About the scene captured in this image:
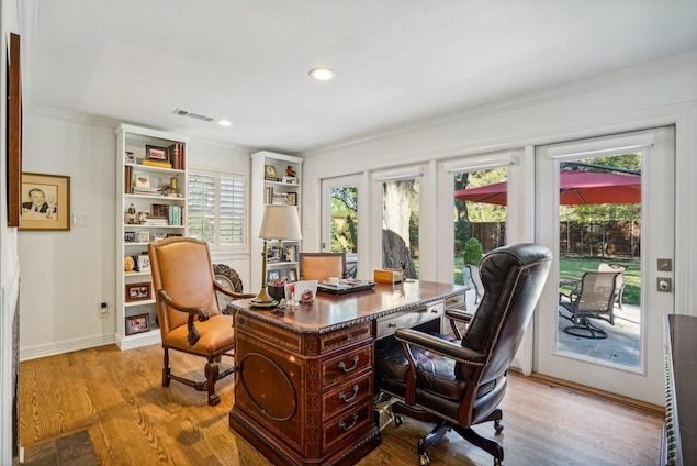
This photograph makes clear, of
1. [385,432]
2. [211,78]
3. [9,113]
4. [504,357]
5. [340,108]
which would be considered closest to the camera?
[9,113]

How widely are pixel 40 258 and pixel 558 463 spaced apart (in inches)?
178

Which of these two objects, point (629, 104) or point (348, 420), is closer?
point (348, 420)

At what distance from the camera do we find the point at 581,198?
9.43ft

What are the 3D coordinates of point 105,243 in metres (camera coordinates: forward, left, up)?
(3.84, 2.62, -0.11)

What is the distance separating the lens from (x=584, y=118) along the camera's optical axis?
9.04ft

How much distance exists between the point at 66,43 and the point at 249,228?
291cm

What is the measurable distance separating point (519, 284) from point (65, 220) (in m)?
4.16

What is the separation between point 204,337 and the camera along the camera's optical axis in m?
2.57

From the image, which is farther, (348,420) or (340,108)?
(340,108)

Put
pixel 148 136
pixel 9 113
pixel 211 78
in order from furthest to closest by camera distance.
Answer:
pixel 148 136, pixel 211 78, pixel 9 113

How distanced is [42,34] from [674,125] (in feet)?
13.4

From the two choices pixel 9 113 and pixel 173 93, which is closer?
pixel 9 113

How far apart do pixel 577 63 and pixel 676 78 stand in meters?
0.64

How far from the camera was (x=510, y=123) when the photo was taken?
3.17 m

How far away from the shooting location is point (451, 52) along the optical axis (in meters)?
2.32

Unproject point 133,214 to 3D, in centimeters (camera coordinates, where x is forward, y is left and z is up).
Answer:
(387, 234, 20)

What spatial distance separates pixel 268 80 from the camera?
109 inches

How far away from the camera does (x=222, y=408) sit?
2.48 meters

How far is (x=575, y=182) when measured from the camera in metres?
2.89

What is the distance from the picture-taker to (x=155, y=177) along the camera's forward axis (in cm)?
409

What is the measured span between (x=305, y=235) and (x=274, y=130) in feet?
5.50

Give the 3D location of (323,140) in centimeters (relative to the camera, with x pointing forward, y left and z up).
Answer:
(457, 32, 119)
